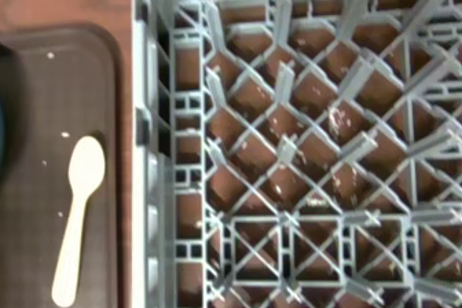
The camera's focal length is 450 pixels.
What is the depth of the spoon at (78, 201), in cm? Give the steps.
True size ≈ 15.9 cm
Endpoints: (55, 303), (93, 139)
Size in pixels = sqrt((93 - 55)^2 + (303 - 139)^2) = 168 px
Distance from the camera = focal length * true size / size in pixels = 450 * 15.9 / 168 = 42.6 cm
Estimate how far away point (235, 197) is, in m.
0.401
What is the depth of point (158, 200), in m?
0.357
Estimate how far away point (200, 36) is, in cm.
40.9
